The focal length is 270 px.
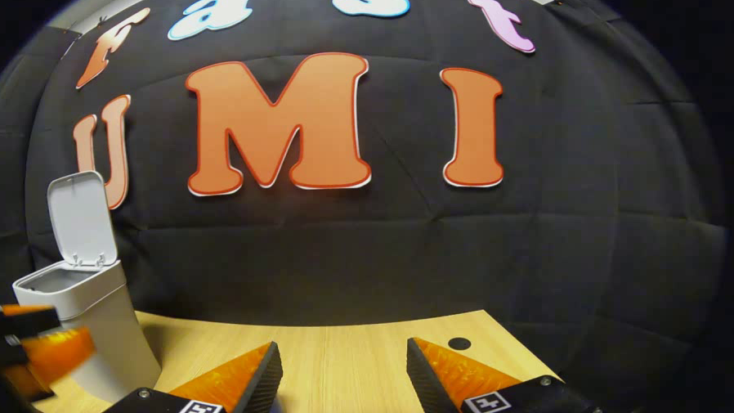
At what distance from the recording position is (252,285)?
0.538 metres

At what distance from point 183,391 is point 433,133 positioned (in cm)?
59.9

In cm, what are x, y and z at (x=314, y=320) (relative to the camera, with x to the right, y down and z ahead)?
(-12.6, 32.1, 58.3)

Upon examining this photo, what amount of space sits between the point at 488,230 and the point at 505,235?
0.218ft

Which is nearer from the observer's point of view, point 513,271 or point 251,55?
point 251,55

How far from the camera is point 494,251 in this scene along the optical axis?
0.626m

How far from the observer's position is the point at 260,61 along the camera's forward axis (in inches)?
17.83

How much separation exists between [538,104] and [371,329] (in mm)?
857

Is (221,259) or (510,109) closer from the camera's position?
(221,259)

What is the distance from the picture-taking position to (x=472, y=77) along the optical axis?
54.8cm

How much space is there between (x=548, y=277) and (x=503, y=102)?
0.612 m

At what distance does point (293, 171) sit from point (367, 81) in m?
0.269

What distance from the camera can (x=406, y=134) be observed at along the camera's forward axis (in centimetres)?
53.6

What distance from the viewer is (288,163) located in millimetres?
495

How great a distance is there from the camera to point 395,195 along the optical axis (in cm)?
55.2

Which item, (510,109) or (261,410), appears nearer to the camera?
(261,410)

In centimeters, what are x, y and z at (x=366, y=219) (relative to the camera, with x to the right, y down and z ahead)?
(0.0, 3.1, 55.1)

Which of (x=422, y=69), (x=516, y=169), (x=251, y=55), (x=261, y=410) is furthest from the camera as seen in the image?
(x=516, y=169)

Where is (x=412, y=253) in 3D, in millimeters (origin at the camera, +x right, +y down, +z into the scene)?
(105, 119, 585)

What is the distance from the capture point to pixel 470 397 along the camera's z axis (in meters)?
0.073

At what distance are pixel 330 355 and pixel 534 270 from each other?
0.646 meters

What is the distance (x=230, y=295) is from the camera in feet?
1.753

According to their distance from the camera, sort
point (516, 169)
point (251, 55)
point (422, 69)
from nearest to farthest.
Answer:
point (251, 55)
point (422, 69)
point (516, 169)
